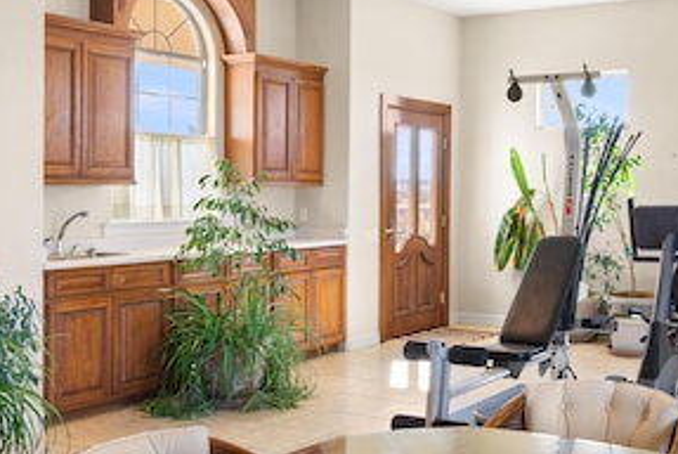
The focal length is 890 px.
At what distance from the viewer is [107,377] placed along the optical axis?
571 cm

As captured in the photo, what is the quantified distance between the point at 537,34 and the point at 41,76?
480 centimetres

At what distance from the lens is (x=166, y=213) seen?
6.81 meters

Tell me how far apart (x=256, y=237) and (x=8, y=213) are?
1.61m

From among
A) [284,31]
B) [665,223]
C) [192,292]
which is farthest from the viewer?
[284,31]

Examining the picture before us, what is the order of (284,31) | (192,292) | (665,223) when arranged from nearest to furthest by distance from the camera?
(665,223) < (192,292) < (284,31)

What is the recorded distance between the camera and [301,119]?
7.36 meters

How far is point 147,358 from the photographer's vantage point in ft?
19.5

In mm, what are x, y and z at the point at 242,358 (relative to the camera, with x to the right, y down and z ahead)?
(-572, 806, 5769)

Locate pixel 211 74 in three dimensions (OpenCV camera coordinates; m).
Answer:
(-0.96, -1.19, 7.13)

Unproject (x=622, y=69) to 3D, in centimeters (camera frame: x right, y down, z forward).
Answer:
(260, -145, 785)

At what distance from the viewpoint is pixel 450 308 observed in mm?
8809

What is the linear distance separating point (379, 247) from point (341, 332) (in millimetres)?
831

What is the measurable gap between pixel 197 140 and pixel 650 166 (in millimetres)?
3909

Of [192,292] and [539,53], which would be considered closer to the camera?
[192,292]

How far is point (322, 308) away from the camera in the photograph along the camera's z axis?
7.25 m

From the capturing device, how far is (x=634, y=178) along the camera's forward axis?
7.78 metres

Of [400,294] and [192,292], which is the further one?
[400,294]

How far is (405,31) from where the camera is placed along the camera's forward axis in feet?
26.6

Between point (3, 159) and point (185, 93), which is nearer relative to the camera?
point (3, 159)

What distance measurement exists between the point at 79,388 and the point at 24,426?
1.06 m

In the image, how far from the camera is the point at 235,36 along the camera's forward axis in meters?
7.08

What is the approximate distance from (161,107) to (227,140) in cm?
58
